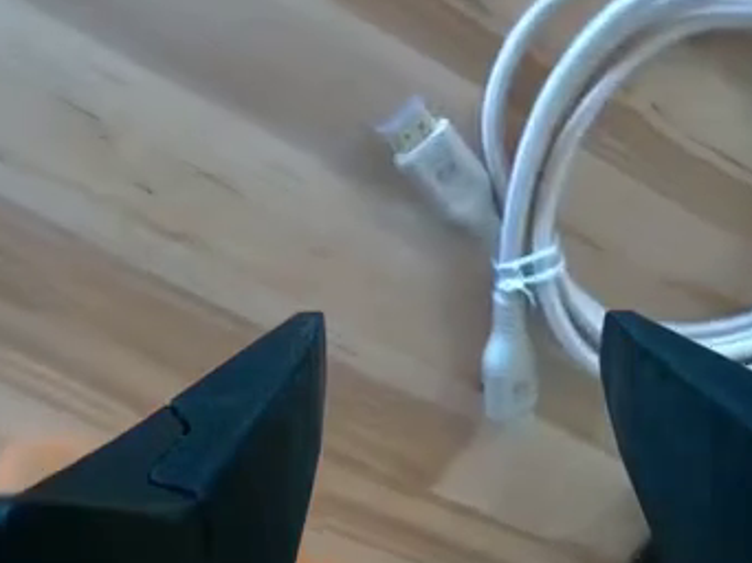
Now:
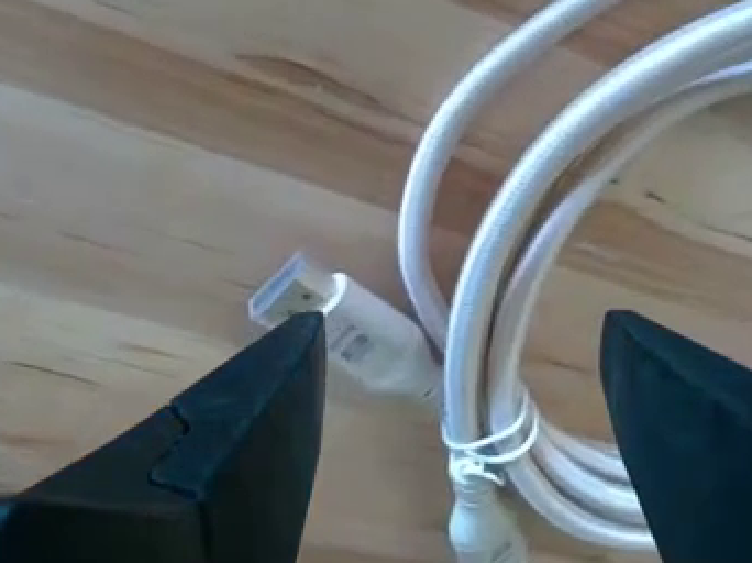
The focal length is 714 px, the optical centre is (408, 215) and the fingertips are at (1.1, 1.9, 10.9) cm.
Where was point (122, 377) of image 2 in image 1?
[260, 191]
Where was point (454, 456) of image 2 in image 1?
[501, 277]
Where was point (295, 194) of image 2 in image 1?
[419, 62]
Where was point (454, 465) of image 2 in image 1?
[499, 287]
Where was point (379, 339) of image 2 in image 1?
[463, 169]
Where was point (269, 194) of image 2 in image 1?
[402, 59]
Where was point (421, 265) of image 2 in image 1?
[496, 131]
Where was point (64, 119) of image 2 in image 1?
out of view
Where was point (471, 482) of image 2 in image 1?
[510, 302]
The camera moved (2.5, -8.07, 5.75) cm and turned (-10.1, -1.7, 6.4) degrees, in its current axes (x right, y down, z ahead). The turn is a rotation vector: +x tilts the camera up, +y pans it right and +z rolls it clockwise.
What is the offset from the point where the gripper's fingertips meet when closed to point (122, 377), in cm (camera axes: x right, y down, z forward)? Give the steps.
Match in image 1: (260, 191)
Lens distortion: small
Corrected for the turn = (260, 191) rotated by (10.1, 1.7, -6.4) degrees = (270, 80)
Parallax in y = 80 - 377 = -297 px
Pixels from centre = 80 - 215 = -135 px
Depth = (focal length * move down - pixels from centre * move ahead) / parallax = (714 * (-8.07) - (-135) * 5.75) / (-297) = (-5761.98 - (-776.25)) / (-297) = -4985.73 / (-297) = 16.8 cm
Right of the camera = (x - centre x) * depth / focal length = (122 - 408) * 16.8 / 714 = -6.7 cm
Down from the camera = (y - centre y) * depth / focal length = (377 - 215) * 16.8 / 714 = 3.8 cm
Offset = (right, down, depth) - fingertips = (-6.7, 3.8, 16.8) - (1.1, 1.9, 10.9) = (-7.8, 1.9, 5.9) cm
Between the fingers? no
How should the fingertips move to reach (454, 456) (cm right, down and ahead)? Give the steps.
Match in image 1: (501, 277)
Lens distortion: small
Corrected for the turn = (501, 277) rotated by (10.1, 1.7, -6.4) degrees = (522, 139)
Parallax in y = 139 - 456 = -317 px
Pixels from centre = 139 - 215 = -76 px
Depth = (focal length * move down - pixels from centre * move ahead) / parallax = (714 * (-8.07) - (-76) * 5.75) / (-317) = (-5761.98 - (-437)) / (-317) = -5324.98 / (-317) = 16.8 cm
Right of the camera = (x - centre x) * depth / focal length = (454 - 408) * 16.8 / 714 = 1.1 cm
Down from the camera = (y - centre y) * depth / focal length = (456 - 215) * 16.8 / 714 = 5.7 cm
Offset = (right, down, depth) - fingertips = (1.1, 5.7, 16.8) - (1.1, 1.9, 10.9) = (0.0, 3.8, 5.9) cm
Between the fingers? no
